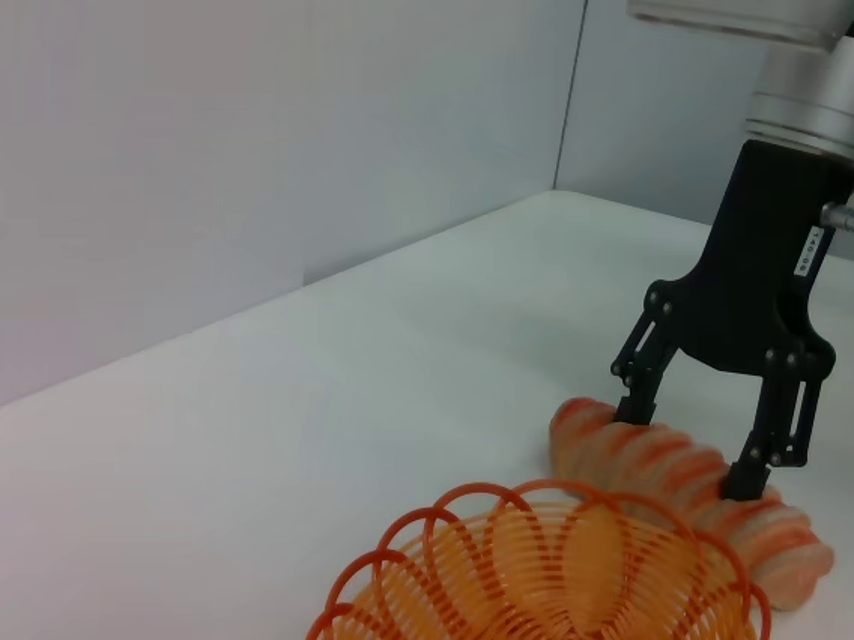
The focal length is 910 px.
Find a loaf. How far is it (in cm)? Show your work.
Position in the image: (675, 483)
Endpoints: (555, 415), (824, 575)
Size in the image = √((824 - 555)² + (575 - 415)²) = 313 px
Real size ≈ 13.0 cm
Distance from the camera = focal length × real size / size in the image = 910 × 13.0 / 313 = 37.8 cm
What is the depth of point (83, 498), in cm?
38.2
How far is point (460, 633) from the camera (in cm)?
30.9
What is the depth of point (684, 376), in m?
0.544
